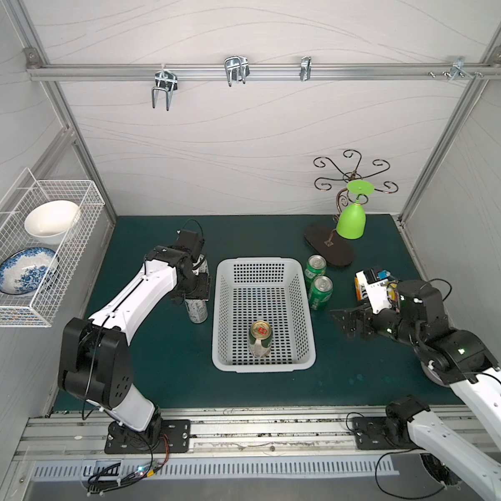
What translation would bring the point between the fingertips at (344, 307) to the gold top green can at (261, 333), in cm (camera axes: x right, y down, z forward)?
-19.6, 8.5, 7.8
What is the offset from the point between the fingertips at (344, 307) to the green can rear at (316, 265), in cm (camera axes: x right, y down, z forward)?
-1.5, -8.4, 23.1
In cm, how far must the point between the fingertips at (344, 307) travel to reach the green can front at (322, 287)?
18.2
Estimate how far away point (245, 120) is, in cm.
95.0
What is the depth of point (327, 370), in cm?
86.8
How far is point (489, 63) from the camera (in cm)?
81.1
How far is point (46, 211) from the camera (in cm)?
72.5
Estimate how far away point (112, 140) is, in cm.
100.0
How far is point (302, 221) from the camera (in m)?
1.27
